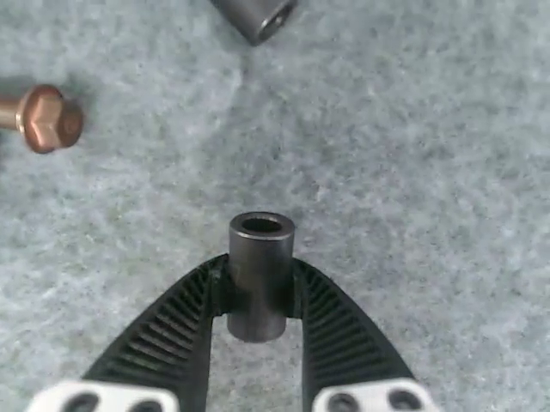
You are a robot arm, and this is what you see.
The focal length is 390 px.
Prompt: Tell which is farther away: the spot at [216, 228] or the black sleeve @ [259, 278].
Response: The spot at [216, 228] is deeper.

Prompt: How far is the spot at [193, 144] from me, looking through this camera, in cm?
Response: I'd estimate 12.7cm.

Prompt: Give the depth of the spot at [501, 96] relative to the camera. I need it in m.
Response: The spot at [501, 96] sits about 0.125m away.

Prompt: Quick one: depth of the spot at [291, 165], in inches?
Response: Its depth is about 5.1in.

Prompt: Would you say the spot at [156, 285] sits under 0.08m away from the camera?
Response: nope

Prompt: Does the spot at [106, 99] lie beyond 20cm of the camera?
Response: nope

